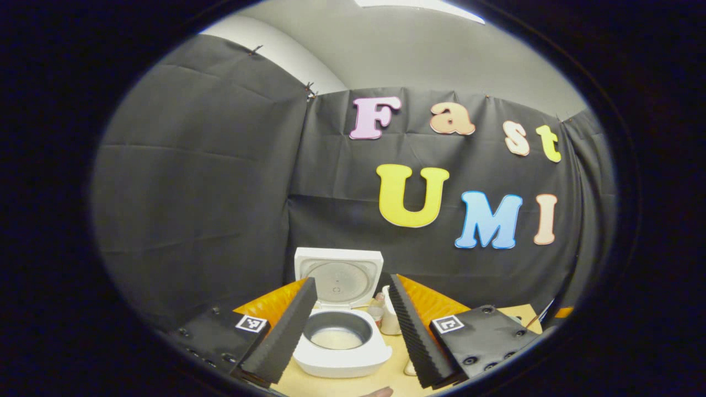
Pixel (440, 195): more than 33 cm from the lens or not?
Yes.
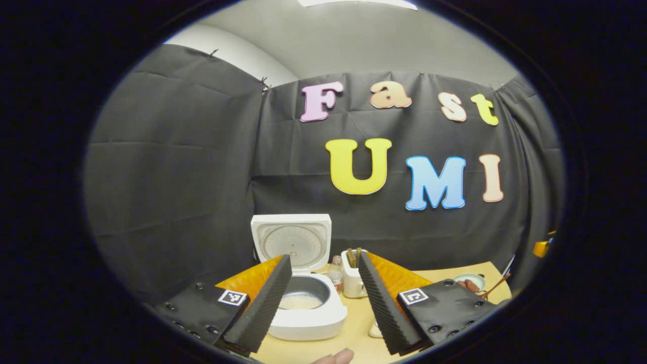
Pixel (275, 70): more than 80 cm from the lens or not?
Yes.
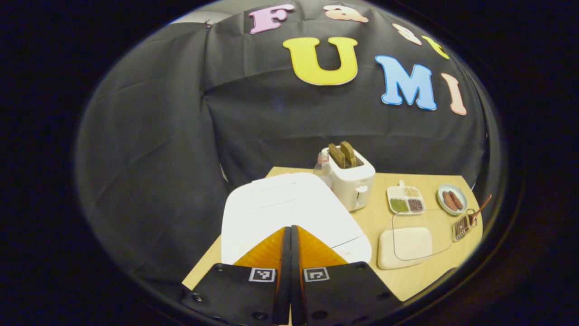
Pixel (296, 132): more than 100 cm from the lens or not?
No.
